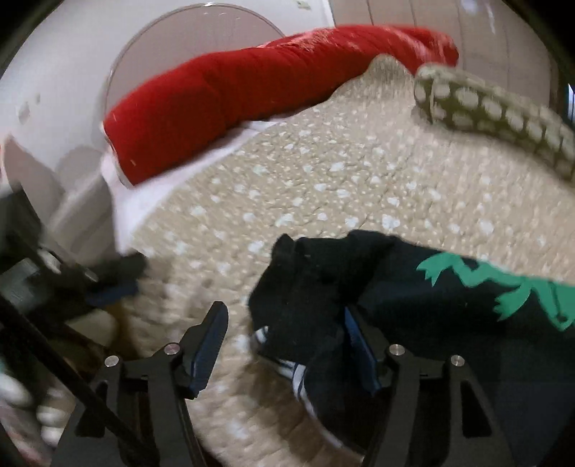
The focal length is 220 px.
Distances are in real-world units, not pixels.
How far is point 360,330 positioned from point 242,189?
0.666 ft

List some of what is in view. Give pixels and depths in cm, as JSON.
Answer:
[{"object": "black pants", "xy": [395, 287], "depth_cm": 10.3}, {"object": "beige dotted quilt", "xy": [323, 187], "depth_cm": 21.3}]

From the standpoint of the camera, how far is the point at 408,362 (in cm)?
6.1

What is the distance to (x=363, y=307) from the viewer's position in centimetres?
10.3

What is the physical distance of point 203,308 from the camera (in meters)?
0.153

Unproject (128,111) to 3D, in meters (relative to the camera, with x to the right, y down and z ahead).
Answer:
(-0.258, -0.228, 0.249)

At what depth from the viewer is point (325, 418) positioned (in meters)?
0.077

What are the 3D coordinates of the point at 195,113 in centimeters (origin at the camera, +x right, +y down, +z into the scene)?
(-14.8, -22.8, 30.5)

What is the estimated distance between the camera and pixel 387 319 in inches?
3.86

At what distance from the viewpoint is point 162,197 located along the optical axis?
26.0 cm

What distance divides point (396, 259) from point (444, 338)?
53 mm

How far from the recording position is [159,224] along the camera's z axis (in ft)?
0.710

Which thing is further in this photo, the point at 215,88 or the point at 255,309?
the point at 215,88

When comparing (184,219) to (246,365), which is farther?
(184,219)

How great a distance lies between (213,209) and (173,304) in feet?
0.346

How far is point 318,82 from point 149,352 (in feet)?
1.724

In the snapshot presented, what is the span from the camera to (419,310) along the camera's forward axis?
0.305ft

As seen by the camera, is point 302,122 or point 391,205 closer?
point 391,205
